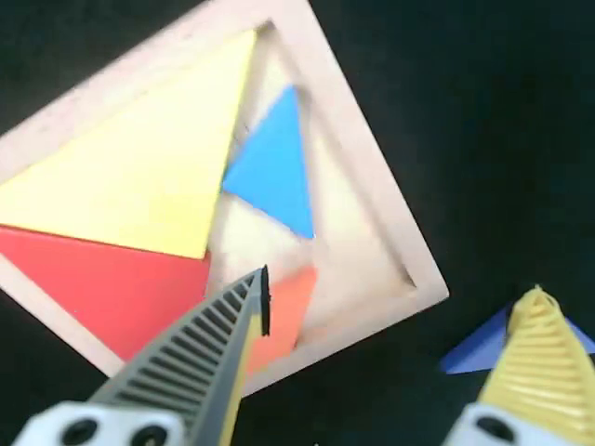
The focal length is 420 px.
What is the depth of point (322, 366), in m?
0.166
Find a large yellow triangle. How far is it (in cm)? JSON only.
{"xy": [140, 177], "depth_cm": 12.3}
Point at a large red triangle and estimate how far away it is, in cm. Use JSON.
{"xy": [102, 279], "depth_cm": 13.7}
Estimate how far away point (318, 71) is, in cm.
11.5
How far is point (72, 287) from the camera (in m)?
0.137
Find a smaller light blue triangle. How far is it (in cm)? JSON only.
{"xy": [274, 177], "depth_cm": 12.7}
